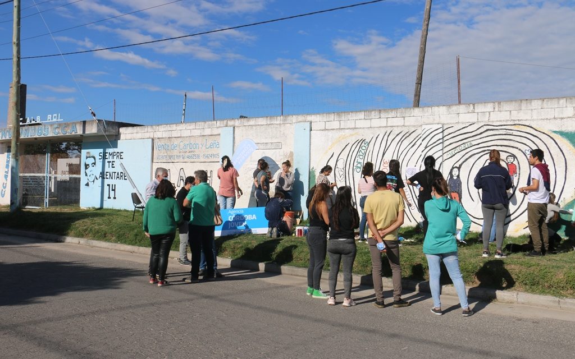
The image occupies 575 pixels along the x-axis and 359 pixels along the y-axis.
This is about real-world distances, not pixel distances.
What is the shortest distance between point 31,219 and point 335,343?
14.4 metres

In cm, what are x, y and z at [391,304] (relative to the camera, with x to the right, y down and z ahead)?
(145, 176, 752)

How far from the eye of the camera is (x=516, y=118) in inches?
467

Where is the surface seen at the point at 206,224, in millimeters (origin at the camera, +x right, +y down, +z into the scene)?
(-1398, 775, 9328)

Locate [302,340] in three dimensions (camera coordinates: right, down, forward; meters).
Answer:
(0.16, 1.71, 5.68)

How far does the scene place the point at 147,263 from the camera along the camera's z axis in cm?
1112

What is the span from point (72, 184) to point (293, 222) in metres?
13.0

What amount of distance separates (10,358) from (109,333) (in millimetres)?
1063

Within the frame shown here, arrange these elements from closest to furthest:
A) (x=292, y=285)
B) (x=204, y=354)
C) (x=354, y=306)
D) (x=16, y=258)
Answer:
(x=204, y=354) < (x=354, y=306) < (x=292, y=285) < (x=16, y=258)

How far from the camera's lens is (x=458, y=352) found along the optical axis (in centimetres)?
535

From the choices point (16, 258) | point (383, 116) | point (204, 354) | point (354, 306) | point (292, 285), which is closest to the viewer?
point (204, 354)

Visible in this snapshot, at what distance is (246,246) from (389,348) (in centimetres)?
620

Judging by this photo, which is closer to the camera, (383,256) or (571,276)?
(571,276)

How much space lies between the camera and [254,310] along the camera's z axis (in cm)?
707

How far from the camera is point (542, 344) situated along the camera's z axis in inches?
224

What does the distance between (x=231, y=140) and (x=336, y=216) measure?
10.1 meters

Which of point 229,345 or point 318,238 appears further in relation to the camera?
point 318,238

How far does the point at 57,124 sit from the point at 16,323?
17.5 metres

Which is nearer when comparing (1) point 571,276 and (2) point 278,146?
(1) point 571,276

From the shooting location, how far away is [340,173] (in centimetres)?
1438

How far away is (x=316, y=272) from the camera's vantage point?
312 inches

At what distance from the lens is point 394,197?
736cm

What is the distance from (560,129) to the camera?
37.1 ft
